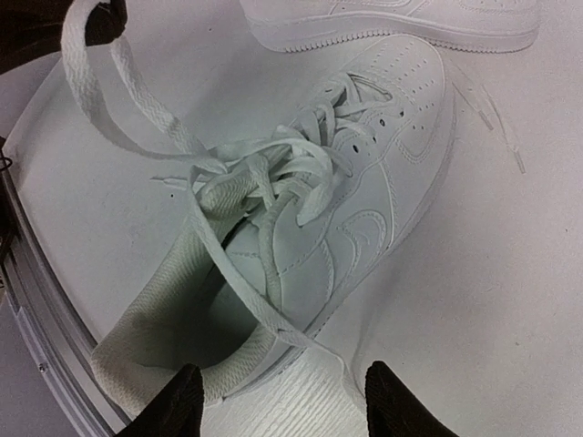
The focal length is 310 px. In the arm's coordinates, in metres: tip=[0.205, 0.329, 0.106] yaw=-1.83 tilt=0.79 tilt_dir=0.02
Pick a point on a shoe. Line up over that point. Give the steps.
Shoe: at (498, 26)
Where the gripper would land: (333, 341)
Gap right in the image: about 0.162 m
Gap up in the image: about 0.224 m
Image right, in the arm's axes = (cos(yaw), sin(yaw)) = (cos(-1.83), sin(-1.83)) = (-0.256, -0.967)
Image up, in the arm's axes = (-sin(yaw), cos(yaw)) = (0.967, -0.256)
Move = gap right * image right + gap up * image up = 0.162 * (-0.256, -0.967) + 0.224 * (0.967, -0.256) = (0.175, -0.214) m
New position = tip + move = (0.205, 0.329) + (0.175, -0.214) = (0.380, 0.115) m
Distance to move = sqrt(0.175^2 + (-0.214)^2) = 0.276 m
Lined up to begin with (within 0.02 m)? 0.276 >= 0.02, so no
